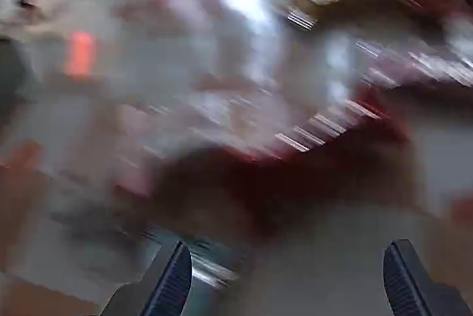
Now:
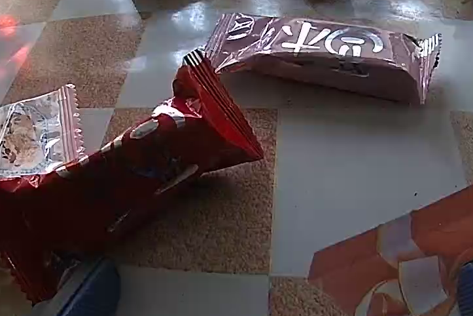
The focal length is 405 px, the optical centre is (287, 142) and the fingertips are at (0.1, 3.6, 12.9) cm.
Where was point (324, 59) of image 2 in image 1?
[450, 83]
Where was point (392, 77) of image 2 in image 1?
out of view
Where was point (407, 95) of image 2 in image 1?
out of view
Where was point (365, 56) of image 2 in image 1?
out of view
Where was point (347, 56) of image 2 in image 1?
[464, 81]
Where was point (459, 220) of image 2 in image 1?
out of view
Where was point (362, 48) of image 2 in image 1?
[471, 75]
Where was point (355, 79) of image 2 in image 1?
[465, 95]
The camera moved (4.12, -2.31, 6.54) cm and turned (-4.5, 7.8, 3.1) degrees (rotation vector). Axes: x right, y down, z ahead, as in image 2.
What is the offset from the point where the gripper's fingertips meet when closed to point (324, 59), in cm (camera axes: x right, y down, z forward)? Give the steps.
Same point in image 1: (450, 83)
Lens distortion: too large to triangulate
Depth by eye: about 14.3 cm
Right of the camera = (x - centre x) * depth / focal length = (324 - 287) * 14.3 / 405 = 1.3 cm
Down from the camera = (y - centre y) * depth / focal length = (59 - 142) * 14.3 / 405 = -2.9 cm
From the fingertips = (right, down, depth) - fingertips = (1.3, -2.9, 14.3) - (0.1, 3.6, 12.9) = (1.2, -6.5, 1.4) cm
Would closing now pinch that exact spot? no
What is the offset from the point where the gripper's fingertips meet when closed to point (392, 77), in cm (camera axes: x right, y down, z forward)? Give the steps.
Same point in image 1: out of view, so can't triangulate
Depth by eye: about 14.1 cm
Right of the camera = (x - centre x) * depth / focal length = (392 - 287) * 14.1 / 405 = 3.7 cm
Down from the camera = (y - centre y) * depth / focal length = (77 - 142) * 14.1 / 405 = -2.3 cm
From the fingertips = (right, down, depth) - fingertips = (3.7, -2.3, 14.1) - (0.1, 3.6, 12.9) = (3.6, -5.9, 1.2) cm
Would closing now pinch that exact spot? no
